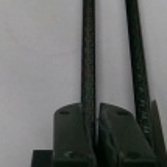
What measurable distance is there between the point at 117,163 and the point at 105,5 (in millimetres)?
86

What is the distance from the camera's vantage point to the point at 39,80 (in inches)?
4.83

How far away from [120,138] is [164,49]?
0.205 feet

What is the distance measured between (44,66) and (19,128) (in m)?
0.026

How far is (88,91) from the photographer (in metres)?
0.116

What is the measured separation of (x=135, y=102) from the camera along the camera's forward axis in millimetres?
108

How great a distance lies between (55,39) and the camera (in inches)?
5.20

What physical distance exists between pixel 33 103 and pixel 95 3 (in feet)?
0.169

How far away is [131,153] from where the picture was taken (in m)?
0.072

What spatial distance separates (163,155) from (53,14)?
74 mm

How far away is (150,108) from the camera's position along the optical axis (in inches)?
4.16

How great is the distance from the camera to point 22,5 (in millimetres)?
141

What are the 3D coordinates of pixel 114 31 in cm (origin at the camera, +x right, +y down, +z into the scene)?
(1.2, -2.0, 13.5)

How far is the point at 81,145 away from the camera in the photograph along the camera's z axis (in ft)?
0.250

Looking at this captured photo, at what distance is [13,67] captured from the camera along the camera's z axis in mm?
125

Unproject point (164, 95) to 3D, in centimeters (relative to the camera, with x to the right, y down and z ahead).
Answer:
(2.8, 0.5, 12.0)

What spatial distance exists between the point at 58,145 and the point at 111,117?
0.76 inches

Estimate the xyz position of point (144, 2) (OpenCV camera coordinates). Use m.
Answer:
(0.024, -0.033, 0.143)
